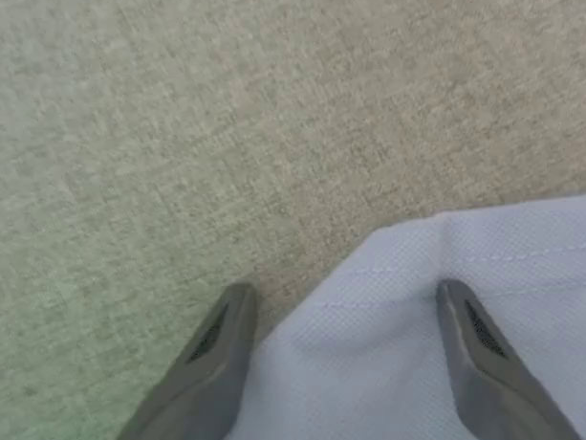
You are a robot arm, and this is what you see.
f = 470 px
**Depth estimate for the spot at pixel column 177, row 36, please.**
That's 11.8cm.

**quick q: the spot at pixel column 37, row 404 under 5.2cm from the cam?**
No

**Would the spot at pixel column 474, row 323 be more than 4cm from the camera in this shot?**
Yes

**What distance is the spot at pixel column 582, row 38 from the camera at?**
Roughly 11.3cm.

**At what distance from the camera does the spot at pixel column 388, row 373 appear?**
Approximately 10.2cm.

